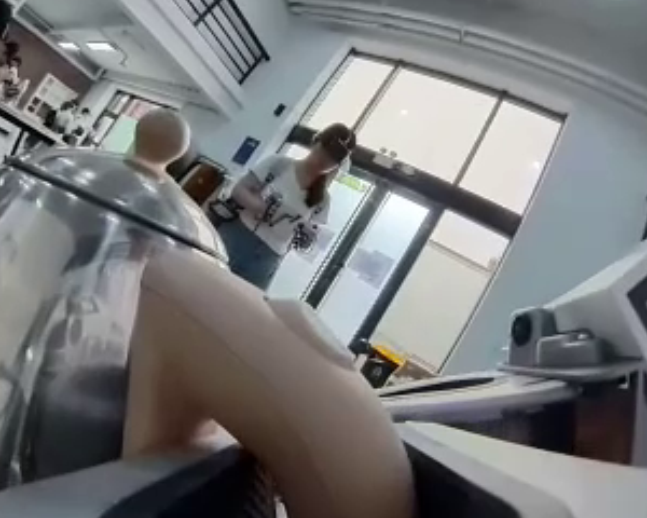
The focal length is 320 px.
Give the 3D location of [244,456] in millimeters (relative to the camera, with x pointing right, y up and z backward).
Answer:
(-23, -57, -84)

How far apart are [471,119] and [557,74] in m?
1.311

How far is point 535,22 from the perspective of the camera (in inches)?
131.76

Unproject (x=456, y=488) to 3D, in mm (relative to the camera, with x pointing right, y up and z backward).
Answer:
(32, -56, -65)

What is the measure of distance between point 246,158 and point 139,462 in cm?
474.6

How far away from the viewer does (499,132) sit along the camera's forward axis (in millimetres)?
3756

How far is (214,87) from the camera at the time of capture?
14.263 ft

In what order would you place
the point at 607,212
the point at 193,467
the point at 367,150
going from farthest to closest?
1. the point at 367,150
2. the point at 607,212
3. the point at 193,467

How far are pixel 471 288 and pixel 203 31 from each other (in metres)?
4.906

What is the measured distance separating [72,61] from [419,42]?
5.652 meters

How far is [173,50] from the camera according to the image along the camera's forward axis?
360.0 centimetres

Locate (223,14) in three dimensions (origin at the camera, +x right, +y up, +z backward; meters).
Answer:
(-1.449, 3.532, -3.986)

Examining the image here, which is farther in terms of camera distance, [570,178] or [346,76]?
[346,76]

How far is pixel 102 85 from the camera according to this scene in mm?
4906

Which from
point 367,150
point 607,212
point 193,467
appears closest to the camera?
point 193,467

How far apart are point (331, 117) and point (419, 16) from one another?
1.910m

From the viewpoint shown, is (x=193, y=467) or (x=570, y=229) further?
(x=570, y=229)

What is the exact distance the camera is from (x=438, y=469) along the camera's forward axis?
0.072 metres

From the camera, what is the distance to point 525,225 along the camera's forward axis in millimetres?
3266

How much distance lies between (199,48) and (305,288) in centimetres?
347.2

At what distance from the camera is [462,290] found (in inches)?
137.54

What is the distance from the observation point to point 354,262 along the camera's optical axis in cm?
397.4

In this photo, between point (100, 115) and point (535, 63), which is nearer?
point (535, 63)
